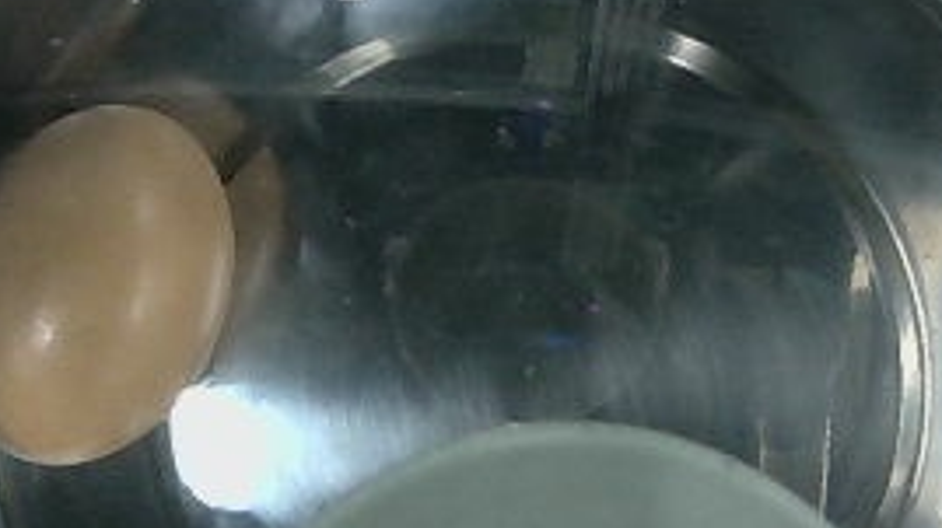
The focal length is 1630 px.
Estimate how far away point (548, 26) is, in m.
0.271
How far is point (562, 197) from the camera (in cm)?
28.1
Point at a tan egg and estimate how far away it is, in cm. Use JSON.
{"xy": [96, 246], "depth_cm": 24.7}
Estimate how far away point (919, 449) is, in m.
0.280
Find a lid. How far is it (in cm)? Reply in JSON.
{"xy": [912, 134], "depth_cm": 26.7}
